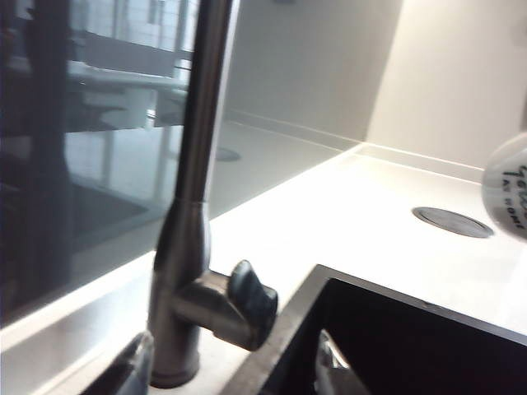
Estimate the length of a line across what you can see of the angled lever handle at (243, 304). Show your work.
True size ≈ 6.0 cm
Edge pixels: (196, 280), (273, 320)
Apparent size = √((273 - 196)² + (320 - 280)²) = 87 px
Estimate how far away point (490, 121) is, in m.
1.254
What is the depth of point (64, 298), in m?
0.272
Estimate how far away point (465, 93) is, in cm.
126.8
